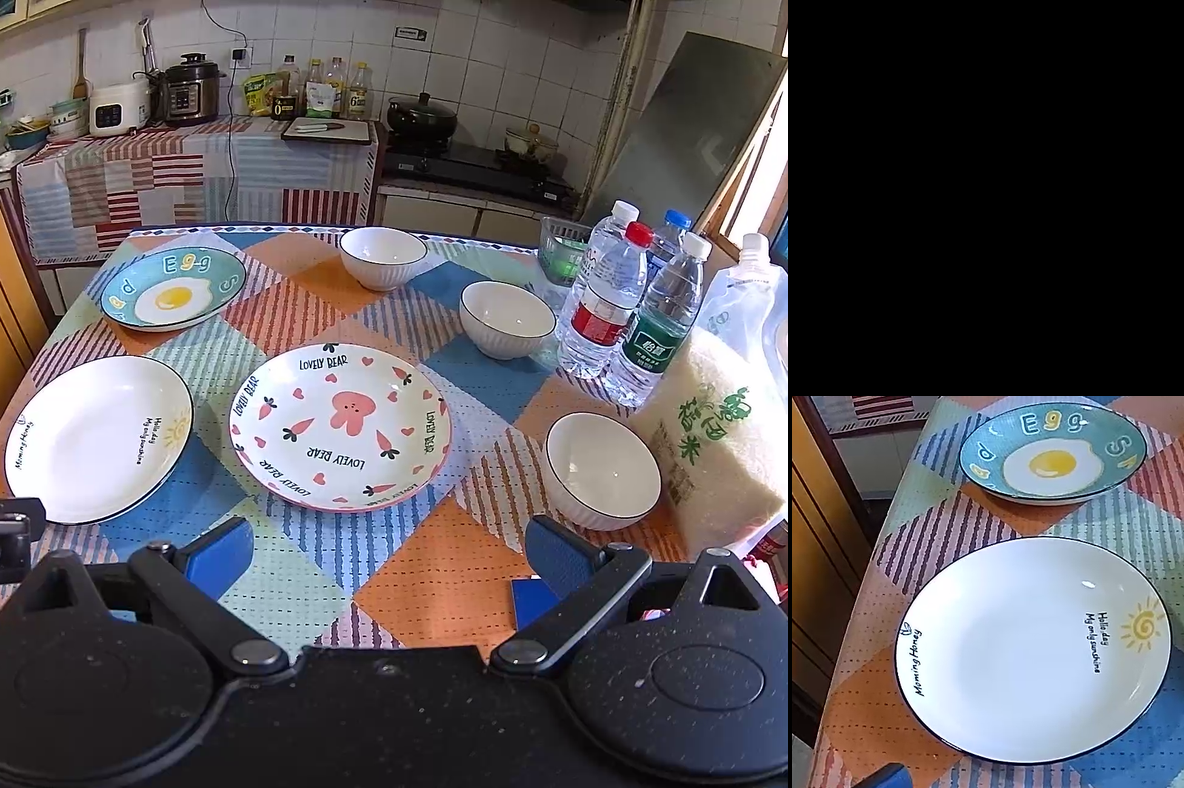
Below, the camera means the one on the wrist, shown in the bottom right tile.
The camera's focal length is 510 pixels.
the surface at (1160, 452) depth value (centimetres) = 55.3
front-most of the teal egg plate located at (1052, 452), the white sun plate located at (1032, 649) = white sun plate
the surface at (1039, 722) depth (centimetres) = 34.3
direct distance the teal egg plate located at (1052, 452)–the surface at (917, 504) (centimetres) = 16.3
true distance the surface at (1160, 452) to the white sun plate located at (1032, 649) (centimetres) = 31.3
